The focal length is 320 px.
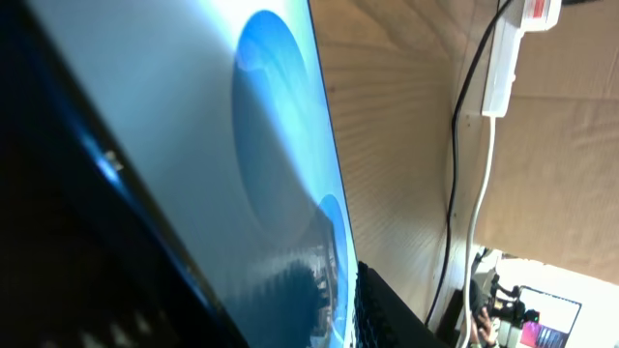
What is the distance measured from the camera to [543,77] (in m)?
0.71

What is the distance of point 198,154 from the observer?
63mm

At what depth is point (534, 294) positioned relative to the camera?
245.1 cm

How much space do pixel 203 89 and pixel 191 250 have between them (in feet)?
0.11

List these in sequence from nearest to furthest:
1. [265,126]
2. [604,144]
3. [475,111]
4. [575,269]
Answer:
[265,126]
[475,111]
[604,144]
[575,269]

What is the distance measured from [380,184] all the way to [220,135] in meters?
0.12

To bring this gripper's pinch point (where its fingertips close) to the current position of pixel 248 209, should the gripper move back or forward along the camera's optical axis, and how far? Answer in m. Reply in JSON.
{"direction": "back", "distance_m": 0.021}

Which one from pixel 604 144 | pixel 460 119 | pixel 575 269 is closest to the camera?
pixel 460 119

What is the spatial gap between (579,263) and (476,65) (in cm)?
72.6

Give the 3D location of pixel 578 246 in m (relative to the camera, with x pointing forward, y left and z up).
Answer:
(0.742, -0.638, -0.171)

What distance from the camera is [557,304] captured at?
7.810 ft

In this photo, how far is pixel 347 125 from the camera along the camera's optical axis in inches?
4.88

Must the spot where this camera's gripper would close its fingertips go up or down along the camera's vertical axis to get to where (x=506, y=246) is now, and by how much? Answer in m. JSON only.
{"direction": "down", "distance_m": 0.158}

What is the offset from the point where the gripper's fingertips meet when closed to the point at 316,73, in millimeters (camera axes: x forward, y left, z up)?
(1, -3, 65)

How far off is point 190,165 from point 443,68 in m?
0.22

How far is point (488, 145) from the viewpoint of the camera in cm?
44.2

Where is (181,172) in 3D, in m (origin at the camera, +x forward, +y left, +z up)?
(0.060, 0.025, 0.000)

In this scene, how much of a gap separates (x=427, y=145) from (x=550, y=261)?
2.622ft

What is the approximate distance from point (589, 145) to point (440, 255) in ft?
1.93

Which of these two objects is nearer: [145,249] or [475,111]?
[145,249]

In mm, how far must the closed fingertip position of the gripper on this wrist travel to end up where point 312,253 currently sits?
10

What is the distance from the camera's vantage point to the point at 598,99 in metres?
0.66

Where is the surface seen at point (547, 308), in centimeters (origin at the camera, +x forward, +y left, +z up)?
(241.6, -183.7, -104.5)

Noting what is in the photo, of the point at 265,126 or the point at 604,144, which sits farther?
the point at 604,144

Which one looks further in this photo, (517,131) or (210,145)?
(517,131)

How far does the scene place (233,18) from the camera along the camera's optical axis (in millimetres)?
67

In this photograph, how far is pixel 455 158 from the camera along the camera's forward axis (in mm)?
300
